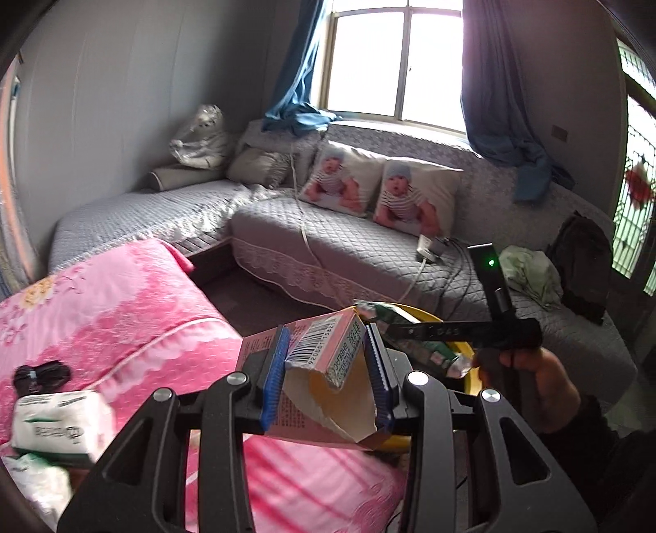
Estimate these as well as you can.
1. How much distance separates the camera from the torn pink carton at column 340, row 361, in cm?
Roughly 9.2 centimetres.
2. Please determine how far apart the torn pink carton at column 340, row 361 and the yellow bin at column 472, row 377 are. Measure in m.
Around 0.333 metres.
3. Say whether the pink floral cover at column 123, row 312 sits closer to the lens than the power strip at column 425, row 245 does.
Yep
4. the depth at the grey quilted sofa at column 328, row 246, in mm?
878 millimetres from the camera.
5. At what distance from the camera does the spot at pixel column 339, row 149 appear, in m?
Roughly 1.283 metres.
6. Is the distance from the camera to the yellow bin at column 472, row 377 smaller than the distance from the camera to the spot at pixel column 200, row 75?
Yep
